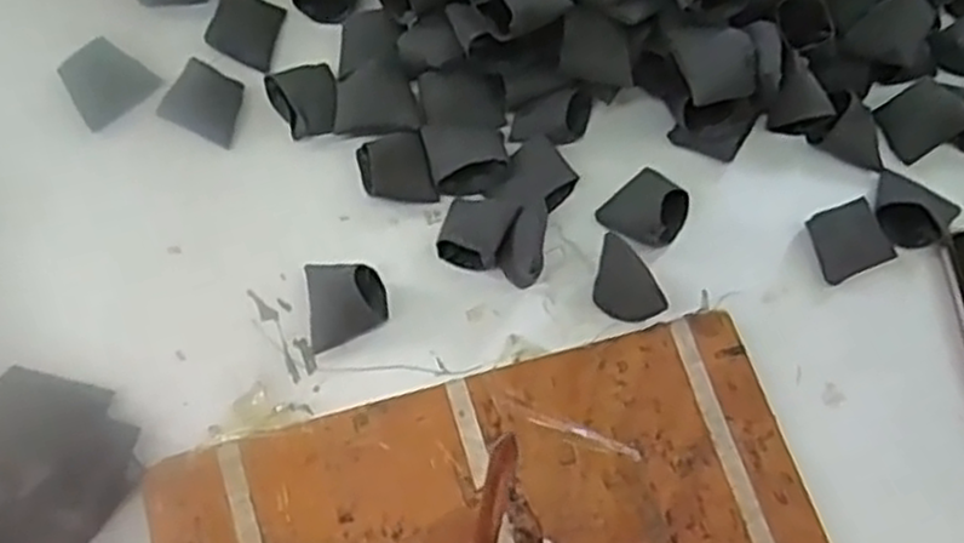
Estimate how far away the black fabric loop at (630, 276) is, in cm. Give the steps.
Edges: (606, 233), (661, 313)
True span ~ 4.6 cm
Span in pixels = sqrt((661 - 606)**2 + (313 - 233)**2) = 97 px
Focal length ~ 900 px
Depth = focal length * true span / span in pixels = 900 * 4.6 / 97 = 42.7 cm
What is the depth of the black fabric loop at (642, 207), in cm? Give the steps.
Edges: (616, 192), (678, 233)
True span ~ 3.7 cm
Span in pixels = sqrt((678 - 616)**2 + (233 - 192)**2) = 74 px
Depth = focal length * true span / span in pixels = 900 * 3.7 / 74 = 45.0 cm
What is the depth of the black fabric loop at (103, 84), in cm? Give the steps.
Edges: (88, 127), (160, 78)
True span ~ 4.5 cm
Span in pixels = sqrt((160 - 88)**2 + (127 - 78)**2) = 87 px
Depth = focal length * true span / span in pixels = 900 * 4.5 / 87 = 46.6 cm
